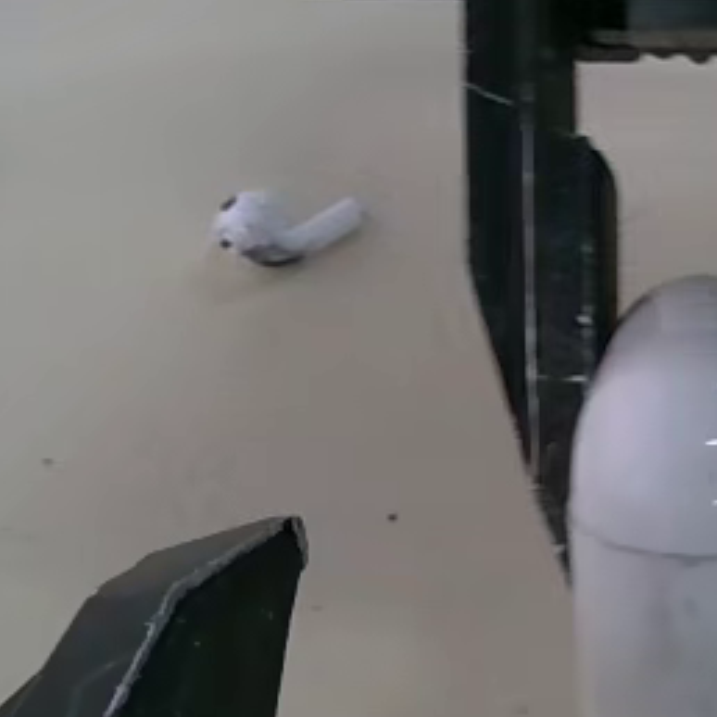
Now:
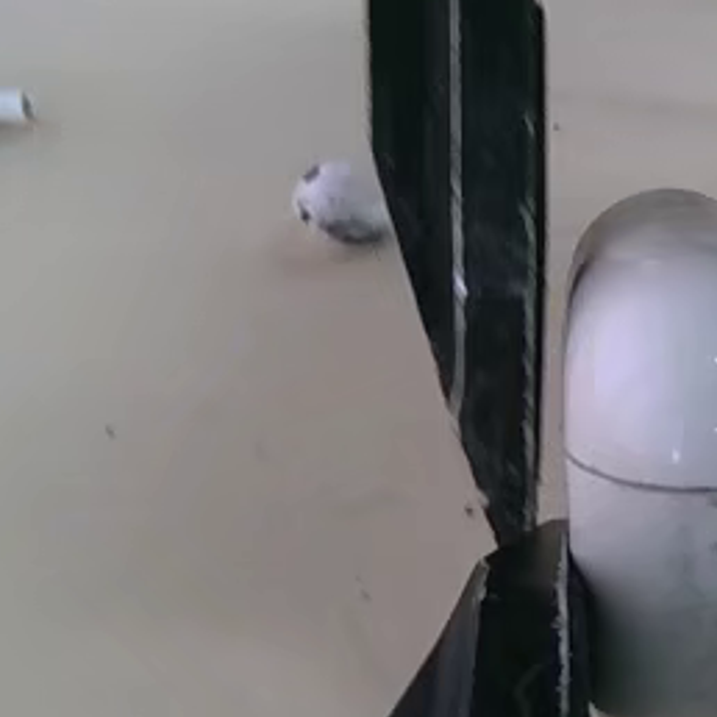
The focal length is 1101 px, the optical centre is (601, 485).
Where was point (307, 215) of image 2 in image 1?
[226, 242]
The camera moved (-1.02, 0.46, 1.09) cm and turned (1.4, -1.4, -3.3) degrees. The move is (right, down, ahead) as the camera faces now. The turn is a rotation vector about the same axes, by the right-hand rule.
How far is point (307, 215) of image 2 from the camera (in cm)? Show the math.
In image 1: (226, 242)
Lens distortion: small
With the camera's turn undone = (226, 242) rotated by (-1.4, 1.4, 3.3) degrees = (271, 252)
Disparity in y = 252 − 215 = 37 px
Pixels from centre = 252 − 485 = -233 px
Depth = (focal length × move down − pixels from centre × move ahead) ÷ disparity = (1101 × 0.46 − (-233) × 1.09) ÷ 37 = (506.46 − (-253.97)) ÷ 37 = 760.43 ÷ 37 = 20.6 cm
